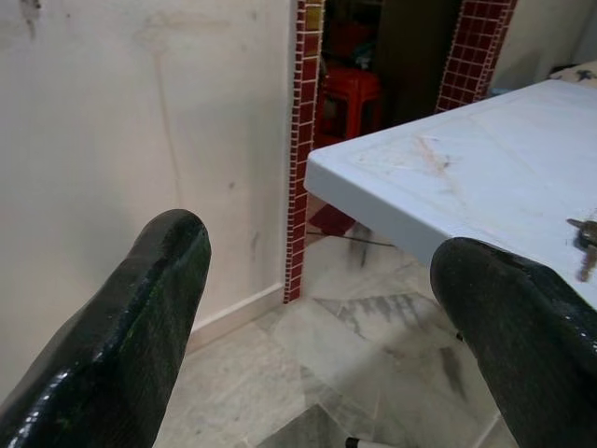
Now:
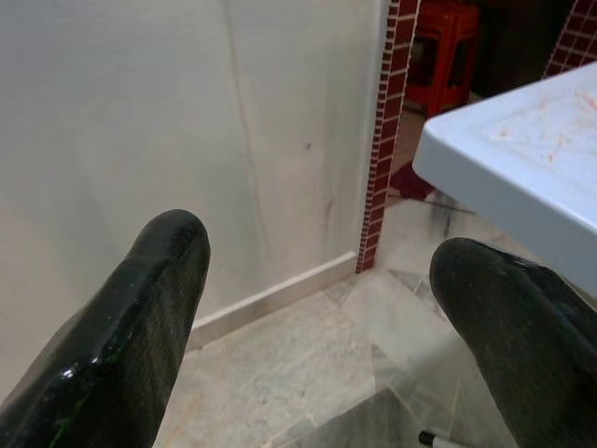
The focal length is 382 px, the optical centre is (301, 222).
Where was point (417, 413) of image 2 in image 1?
[343, 423]
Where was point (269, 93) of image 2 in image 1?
[196, 139]
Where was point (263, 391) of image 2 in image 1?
[198, 421]
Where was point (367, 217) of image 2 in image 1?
[289, 248]
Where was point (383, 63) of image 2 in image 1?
[293, 116]
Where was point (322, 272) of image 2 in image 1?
[251, 303]
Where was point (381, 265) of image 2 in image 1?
[306, 294]
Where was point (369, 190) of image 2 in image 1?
[290, 224]
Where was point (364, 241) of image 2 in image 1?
[289, 271]
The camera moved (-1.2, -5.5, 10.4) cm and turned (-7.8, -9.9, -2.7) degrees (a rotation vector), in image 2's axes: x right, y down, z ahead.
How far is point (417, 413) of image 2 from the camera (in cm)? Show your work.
In image 1: (343, 423)
Lens distortion: small
With the camera's turn undone = (343, 423) rotated by (7.8, 9.9, 2.7) degrees = (399, 369)
Shift in y = 369 - 413 = -44 px
Pixels from centre = 369 - 222 = 147 px
Depth = (focal length × move down - pixels from centre × move ahead) / shift = (382 × (-5.5) - 147 × 10.4) / (-44) = (-2101 - 1528.8) / (-44) = -3629.8 / (-44) = 82.5 cm
